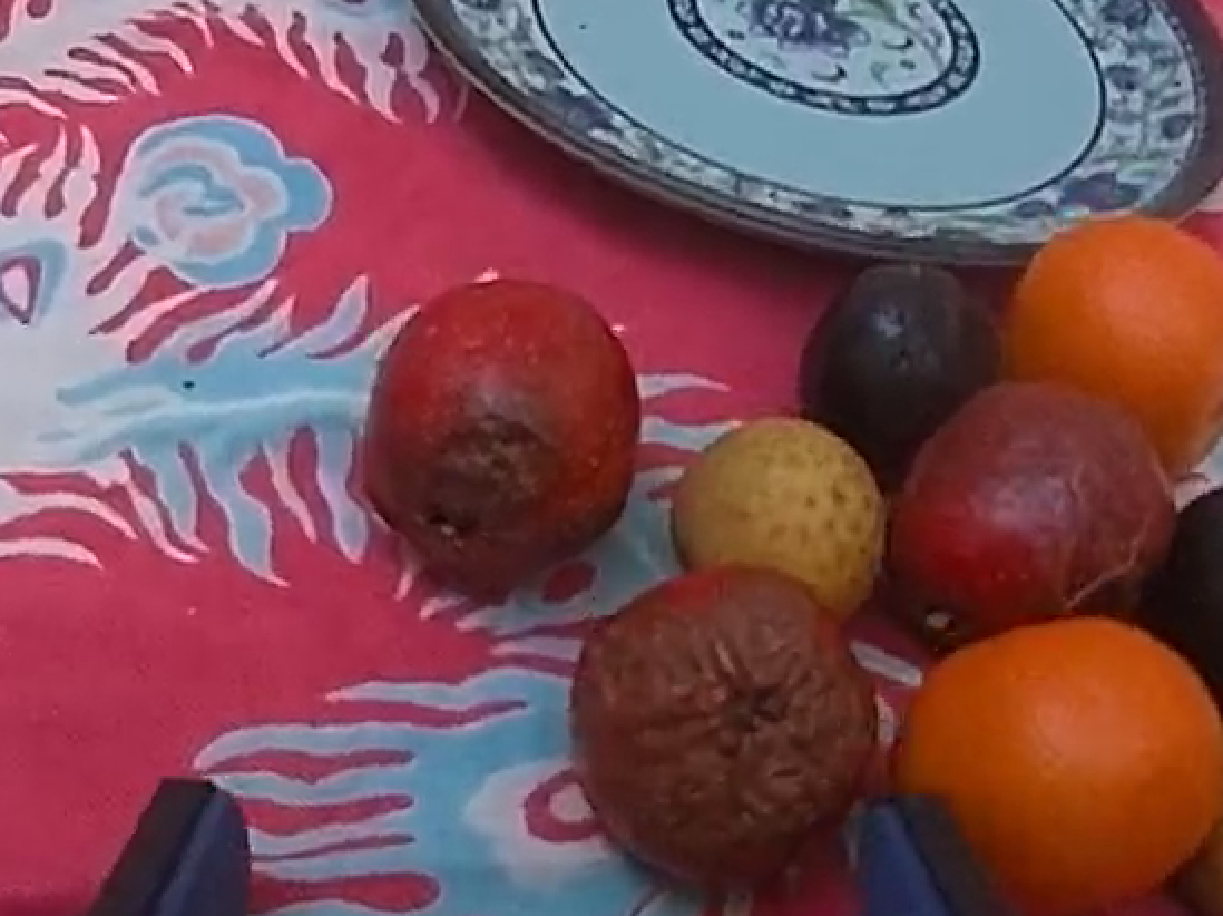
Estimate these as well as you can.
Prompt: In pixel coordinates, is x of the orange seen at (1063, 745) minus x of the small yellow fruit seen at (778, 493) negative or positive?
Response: positive

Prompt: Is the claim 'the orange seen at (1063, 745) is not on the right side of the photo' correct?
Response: no

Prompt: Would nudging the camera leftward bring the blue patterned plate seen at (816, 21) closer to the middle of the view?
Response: no

